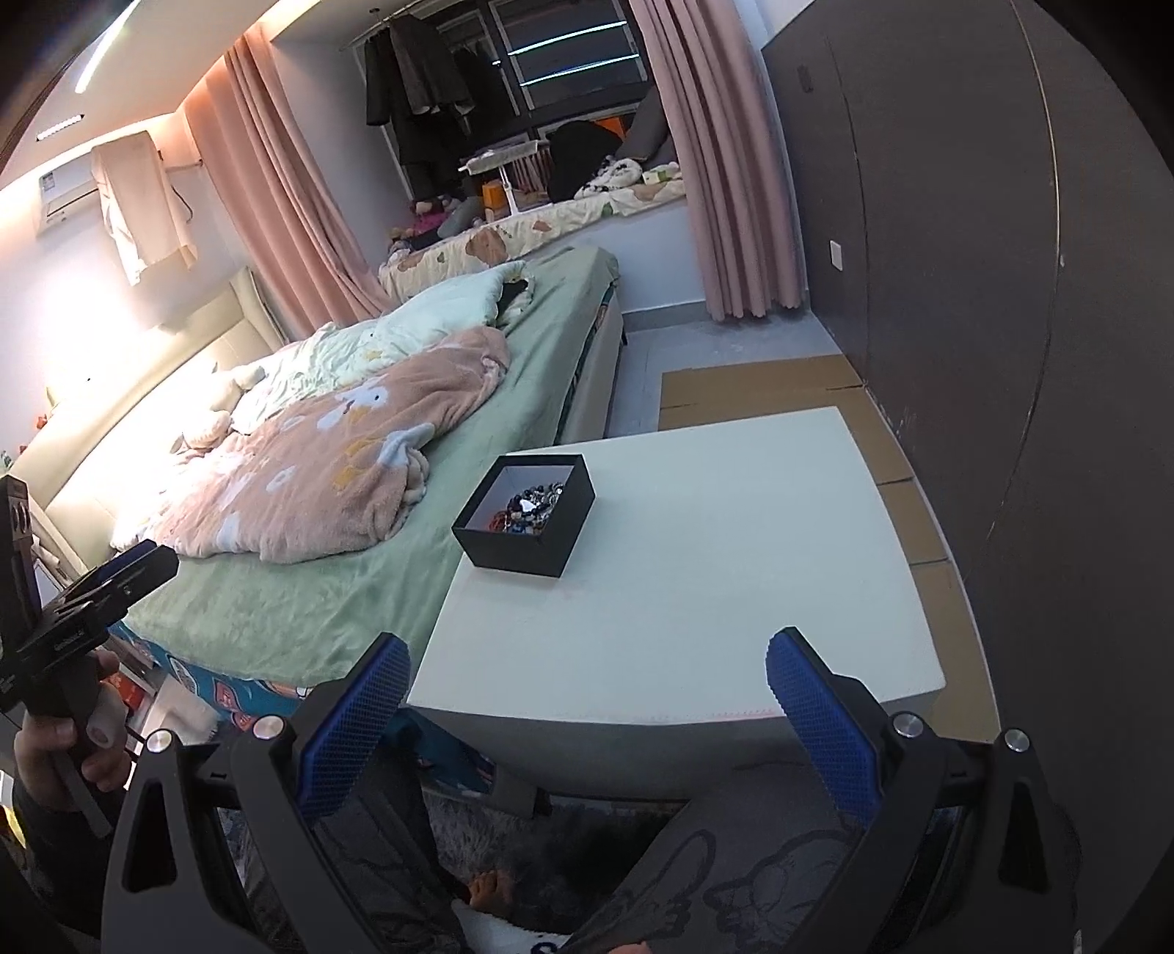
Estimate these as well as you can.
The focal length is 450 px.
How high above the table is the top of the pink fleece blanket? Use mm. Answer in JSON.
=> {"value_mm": 108}
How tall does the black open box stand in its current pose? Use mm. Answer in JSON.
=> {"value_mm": 59}
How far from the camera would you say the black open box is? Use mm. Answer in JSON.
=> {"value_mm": 412}
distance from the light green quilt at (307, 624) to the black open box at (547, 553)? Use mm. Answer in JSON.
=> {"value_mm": 353}
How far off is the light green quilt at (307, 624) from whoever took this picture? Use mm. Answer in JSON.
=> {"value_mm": 490}
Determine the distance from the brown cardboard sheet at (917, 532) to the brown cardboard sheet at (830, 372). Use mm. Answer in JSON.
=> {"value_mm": 734}
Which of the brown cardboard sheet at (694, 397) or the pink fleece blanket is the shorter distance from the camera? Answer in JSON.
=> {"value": "pink fleece blanket"}
